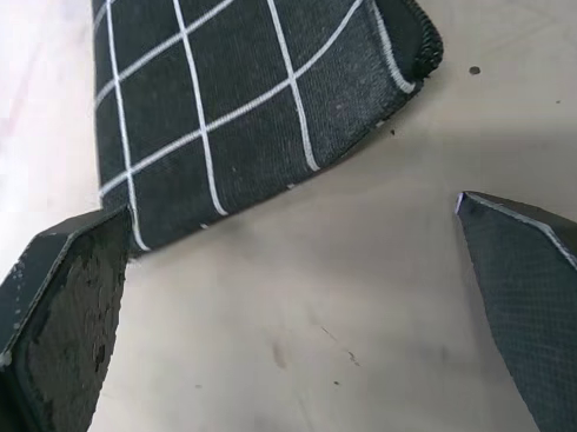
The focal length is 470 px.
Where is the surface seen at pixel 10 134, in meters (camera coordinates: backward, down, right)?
(-0.277, -0.051, -0.175)

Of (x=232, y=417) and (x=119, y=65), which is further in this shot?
(x=119, y=65)

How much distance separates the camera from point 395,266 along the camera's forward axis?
0.359 ft

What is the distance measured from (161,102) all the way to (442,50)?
0.10m

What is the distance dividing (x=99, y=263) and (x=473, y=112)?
85 mm

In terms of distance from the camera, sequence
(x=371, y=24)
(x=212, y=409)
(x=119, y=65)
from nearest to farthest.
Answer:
(x=371, y=24) → (x=212, y=409) → (x=119, y=65)

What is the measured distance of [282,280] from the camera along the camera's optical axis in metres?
0.13

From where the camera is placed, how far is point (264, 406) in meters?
0.12

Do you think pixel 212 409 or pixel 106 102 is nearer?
pixel 212 409

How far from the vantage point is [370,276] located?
113 mm

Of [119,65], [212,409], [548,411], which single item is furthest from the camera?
[119,65]

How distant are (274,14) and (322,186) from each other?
0.05 meters

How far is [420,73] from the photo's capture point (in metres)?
0.10

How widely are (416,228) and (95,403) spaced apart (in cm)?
7.5

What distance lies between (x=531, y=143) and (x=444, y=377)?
52 mm

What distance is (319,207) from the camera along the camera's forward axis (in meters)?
0.12

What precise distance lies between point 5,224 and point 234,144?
0.19 meters

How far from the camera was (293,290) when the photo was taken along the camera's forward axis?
125 millimetres

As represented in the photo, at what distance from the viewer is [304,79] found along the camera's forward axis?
12.0 centimetres

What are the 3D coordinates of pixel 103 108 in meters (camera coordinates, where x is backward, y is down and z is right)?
(-0.180, -0.043, -0.075)

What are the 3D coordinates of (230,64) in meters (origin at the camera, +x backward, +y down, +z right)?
(-0.139, -0.046, -0.018)

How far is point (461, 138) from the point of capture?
4.19 inches
